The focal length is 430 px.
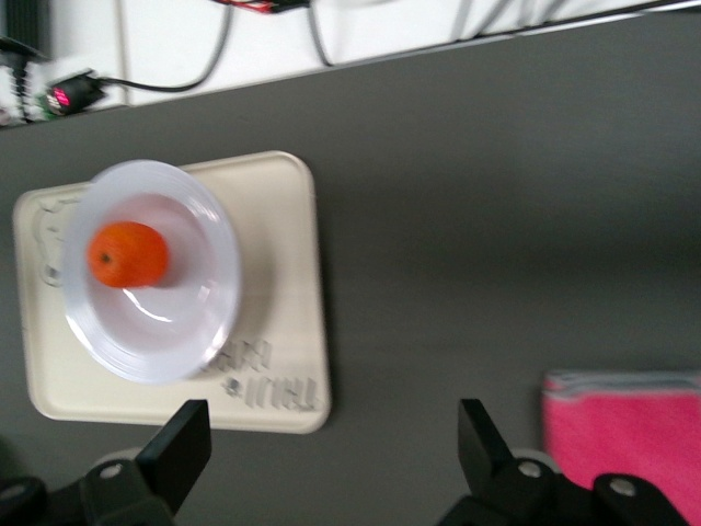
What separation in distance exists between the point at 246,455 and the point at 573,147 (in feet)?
1.380

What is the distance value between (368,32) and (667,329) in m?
0.354

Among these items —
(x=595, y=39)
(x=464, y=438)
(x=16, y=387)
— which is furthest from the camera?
(x=16, y=387)

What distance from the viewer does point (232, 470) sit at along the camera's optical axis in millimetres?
442

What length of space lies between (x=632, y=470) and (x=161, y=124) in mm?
535

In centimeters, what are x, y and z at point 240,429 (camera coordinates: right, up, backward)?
(-11.6, -16.7, -42.9)

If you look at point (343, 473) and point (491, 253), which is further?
point (343, 473)

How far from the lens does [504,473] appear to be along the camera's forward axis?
4.08 inches

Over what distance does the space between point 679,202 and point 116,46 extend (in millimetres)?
572

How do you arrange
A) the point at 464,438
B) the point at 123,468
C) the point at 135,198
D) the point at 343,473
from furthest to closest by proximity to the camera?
the point at 135,198 > the point at 343,473 > the point at 464,438 > the point at 123,468

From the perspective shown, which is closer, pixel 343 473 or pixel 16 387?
pixel 343 473

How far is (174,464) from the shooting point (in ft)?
0.402

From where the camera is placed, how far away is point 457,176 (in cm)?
36.5

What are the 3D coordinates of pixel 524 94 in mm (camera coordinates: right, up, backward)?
(140, 140, -347)

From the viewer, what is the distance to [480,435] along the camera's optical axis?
0.121 meters

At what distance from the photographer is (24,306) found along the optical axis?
50.8 centimetres

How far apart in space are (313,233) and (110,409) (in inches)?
12.65

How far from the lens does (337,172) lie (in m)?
0.396

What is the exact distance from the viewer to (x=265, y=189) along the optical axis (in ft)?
1.366

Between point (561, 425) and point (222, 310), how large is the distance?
1.067 ft

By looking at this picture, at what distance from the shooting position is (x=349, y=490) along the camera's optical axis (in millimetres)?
405

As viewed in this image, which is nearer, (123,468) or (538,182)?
(123,468)

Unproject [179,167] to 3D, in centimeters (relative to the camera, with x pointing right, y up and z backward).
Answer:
(-18.1, 10.1, -43.7)
